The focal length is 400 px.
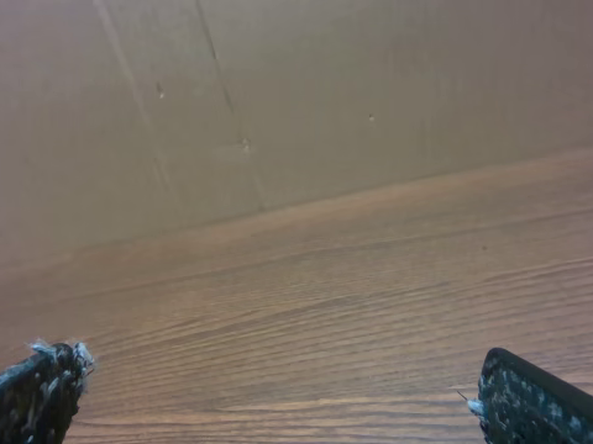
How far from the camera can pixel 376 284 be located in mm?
413

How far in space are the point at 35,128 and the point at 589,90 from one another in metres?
0.82

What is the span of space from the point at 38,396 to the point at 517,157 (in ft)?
2.10

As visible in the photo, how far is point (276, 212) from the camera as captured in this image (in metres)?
0.64

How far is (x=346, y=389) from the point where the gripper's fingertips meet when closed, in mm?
237

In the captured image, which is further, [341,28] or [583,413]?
[341,28]

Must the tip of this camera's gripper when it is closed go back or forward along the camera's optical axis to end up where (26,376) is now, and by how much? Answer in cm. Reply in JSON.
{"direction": "back", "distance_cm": 2.1}

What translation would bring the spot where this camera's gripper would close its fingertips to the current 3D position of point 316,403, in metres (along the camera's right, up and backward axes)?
(0.018, -0.104, -0.209)

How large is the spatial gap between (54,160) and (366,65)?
525mm

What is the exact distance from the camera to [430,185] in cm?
58.0

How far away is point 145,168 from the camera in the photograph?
0.65 meters

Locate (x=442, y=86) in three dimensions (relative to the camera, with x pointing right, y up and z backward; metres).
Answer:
(0.200, 0.185, -0.550)

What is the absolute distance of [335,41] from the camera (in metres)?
0.54

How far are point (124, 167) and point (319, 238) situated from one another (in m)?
0.35

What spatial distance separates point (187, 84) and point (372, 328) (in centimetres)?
43.6

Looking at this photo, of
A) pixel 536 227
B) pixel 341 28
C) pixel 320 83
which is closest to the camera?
pixel 536 227

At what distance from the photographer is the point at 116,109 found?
1.998 ft

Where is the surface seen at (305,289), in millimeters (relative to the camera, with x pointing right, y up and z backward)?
(10, -73, -436)

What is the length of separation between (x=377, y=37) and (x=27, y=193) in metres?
0.64

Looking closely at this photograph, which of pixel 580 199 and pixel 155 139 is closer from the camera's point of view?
pixel 580 199

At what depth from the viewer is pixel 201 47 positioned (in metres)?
0.56

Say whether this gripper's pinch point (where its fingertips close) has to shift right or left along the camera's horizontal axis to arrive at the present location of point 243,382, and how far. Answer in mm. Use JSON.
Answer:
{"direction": "left", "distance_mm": 42}

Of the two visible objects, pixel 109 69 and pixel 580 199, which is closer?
pixel 580 199

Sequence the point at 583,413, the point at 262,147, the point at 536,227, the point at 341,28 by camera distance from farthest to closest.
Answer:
the point at 262,147 > the point at 341,28 > the point at 536,227 > the point at 583,413

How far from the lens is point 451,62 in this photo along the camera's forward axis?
53.5 cm

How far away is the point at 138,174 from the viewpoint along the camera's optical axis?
2.152 feet

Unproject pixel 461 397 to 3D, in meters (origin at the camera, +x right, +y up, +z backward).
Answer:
(0.113, -0.121, -0.276)
